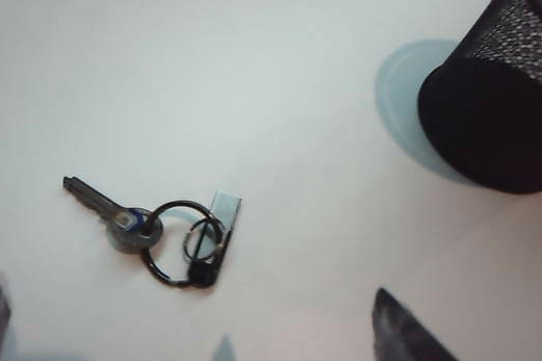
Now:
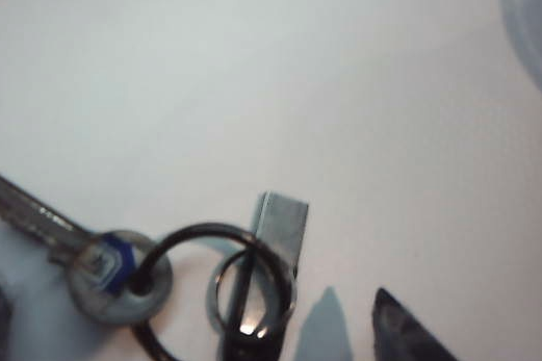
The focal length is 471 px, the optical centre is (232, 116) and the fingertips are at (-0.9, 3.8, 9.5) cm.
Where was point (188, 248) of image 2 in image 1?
[172, 219]
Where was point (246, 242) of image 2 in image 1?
[202, 211]
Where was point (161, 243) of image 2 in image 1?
[157, 209]
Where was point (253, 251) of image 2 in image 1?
[207, 219]
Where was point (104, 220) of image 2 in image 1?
[129, 202]
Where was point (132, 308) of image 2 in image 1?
[141, 240]
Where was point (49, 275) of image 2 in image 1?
[99, 228]
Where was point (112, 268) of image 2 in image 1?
[132, 223]
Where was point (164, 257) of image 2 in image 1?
[159, 219]
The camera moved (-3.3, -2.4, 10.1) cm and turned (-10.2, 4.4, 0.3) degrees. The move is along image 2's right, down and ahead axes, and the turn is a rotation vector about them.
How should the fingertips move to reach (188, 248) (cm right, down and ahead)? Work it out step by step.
Same point in image 1: (172, 219)
Lens distortion: small
Corrected for the turn = (172, 219) rotated by (10.2, -4.4, -0.3) degrees = (137, 135)
Shift in y = 135 - 248 = -113 px
Pixels from centre = 135 - 116 = 19 px
Depth = (focal length * move down - pixels from centre * move ahead) / shift = (471 * (-2.4) - 19 * 10.1) / (-113) = (-1130.4 - 191.9) / (-113) = -1322.3 / (-113) = 11.7 cm
Right of the camera = (x - centre x) * depth / focal length = (188 - 232) * 11.7 / 471 = -1.1 cm
Down from the camera = (y - centre y) * depth / focal length = (248 - 116) * 11.7 / 471 = 3.3 cm
Offset = (right, down, depth) - fingertips = (-1.1, 3.3, 11.7) - (-0.9, 3.8, 9.5) = (-0.2, -0.5, 2.2) cm
Between the fingers? no
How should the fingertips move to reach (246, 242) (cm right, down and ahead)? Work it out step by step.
Same point in image 1: (202, 211)
Lens distortion: small
Corrected for the turn = (202, 211) rotated by (10.2, -4.4, -0.3) degrees = (167, 127)
Shift in y = 127 - 242 = -115 px
Pixels from centre = 127 - 116 = 11 px
Depth = (focal length * move down - pixels from centre * move ahead) / shift = (471 * (-2.4) - 11 * 10.1) / (-115) = (-1130.4 - 111.1) / (-115) = -1241.5 / (-115) = 10.8 cm
Right of the camera = (x - centre x) * depth / focal length = (246 - 232) * 10.8 / 471 = 0.3 cm
Down from the camera = (y - centre y) * depth / focal length = (242 - 116) * 10.8 / 471 = 2.9 cm
Offset = (right, down, depth) - fingertips = (0.3, 2.9, 10.8) - (-0.9, 3.8, 9.5) = (1.2, -0.9, 1.3) cm
Between the fingers? no
